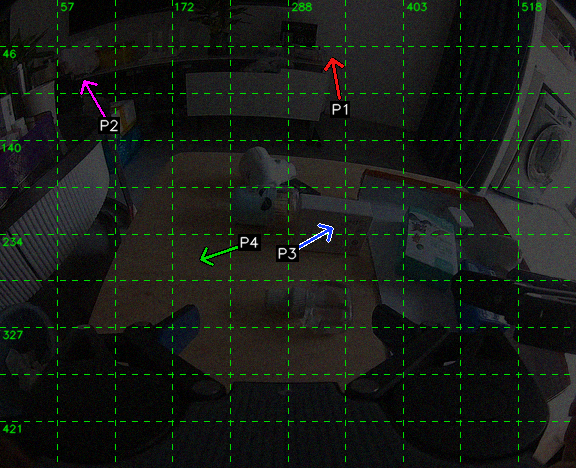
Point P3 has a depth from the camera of 0.256 metres.
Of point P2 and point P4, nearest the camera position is point P4.
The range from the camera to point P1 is 1.183 metres.
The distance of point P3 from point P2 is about 1.416 metres.
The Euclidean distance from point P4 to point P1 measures 1.426 metres.
